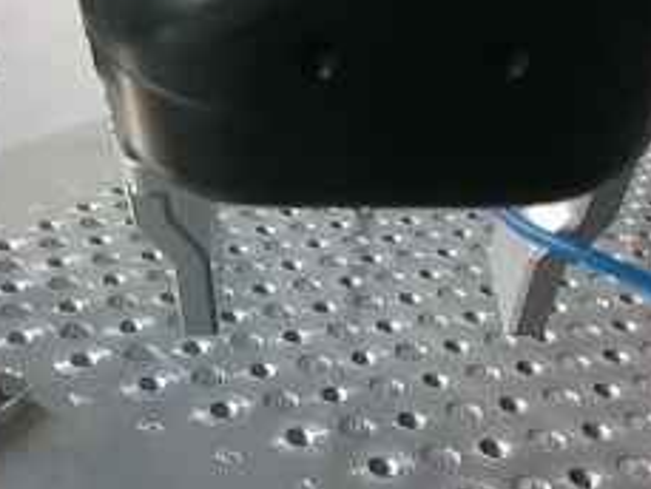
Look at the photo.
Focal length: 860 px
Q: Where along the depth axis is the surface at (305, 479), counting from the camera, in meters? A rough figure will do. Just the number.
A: 0.18
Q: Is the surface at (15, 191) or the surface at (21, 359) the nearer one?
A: surface at (21, 359)
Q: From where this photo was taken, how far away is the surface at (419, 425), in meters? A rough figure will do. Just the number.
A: 0.21
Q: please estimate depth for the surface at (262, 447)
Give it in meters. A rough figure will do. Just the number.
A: 0.19
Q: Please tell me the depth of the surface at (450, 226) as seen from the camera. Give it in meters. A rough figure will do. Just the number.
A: 0.32
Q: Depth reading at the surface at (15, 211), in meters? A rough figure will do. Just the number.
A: 0.29
